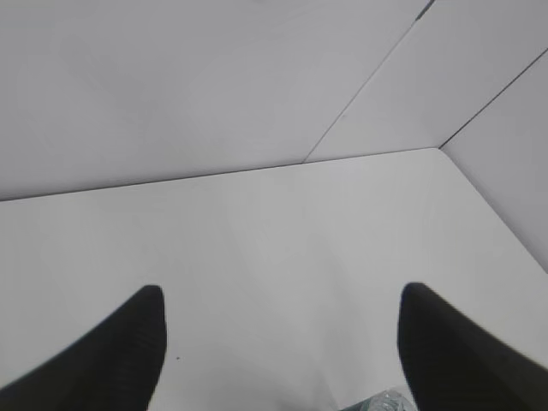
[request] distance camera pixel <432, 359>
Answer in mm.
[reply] 96 mm
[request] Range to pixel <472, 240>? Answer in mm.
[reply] 723 mm
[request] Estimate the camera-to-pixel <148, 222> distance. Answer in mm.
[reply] 443 mm
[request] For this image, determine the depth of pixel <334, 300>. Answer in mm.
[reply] 495 mm
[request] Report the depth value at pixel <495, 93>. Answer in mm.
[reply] 802 mm
